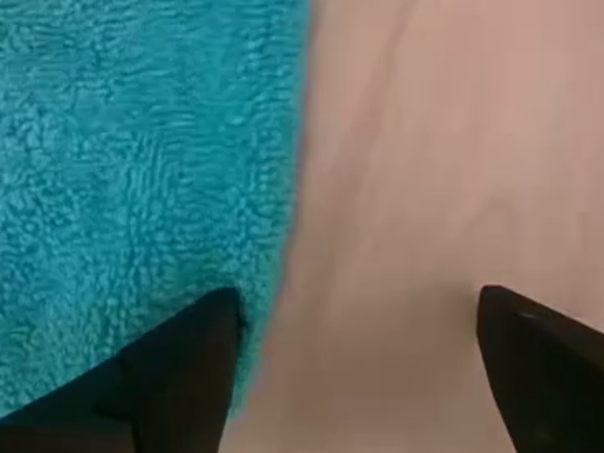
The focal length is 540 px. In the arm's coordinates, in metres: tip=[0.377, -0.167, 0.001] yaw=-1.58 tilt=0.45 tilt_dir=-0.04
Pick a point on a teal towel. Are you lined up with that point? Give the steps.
Teal towel: at (38, 70)
Where the gripper would land: (352, 315)
Error right in the image ≈ -0.068 m
Error up in the image ≈ 0.053 m
Image right, in the arm's axes = (cos(yaw), sin(yaw)) = (cos(-1.58), sin(-1.58)) = (-0.009, -1.000)
Image up, in the arm's axes = (-sin(yaw), cos(yaw)) = (1.000, -0.009)
Move = error right * image right + error up * image up = -0.068 * (-0.009, -1.000) + 0.053 * (1.000, -0.009) = (0.054, 0.068) m
Target = tip + move = (0.377, -0.167) + (0.054, 0.068) = (0.431, -0.099) m
Distance to move = sqrt(0.054^2 + 0.068^2) = 0.087 m
Lined up (within 0.02 m)? 0.087 >= 0.02, so no
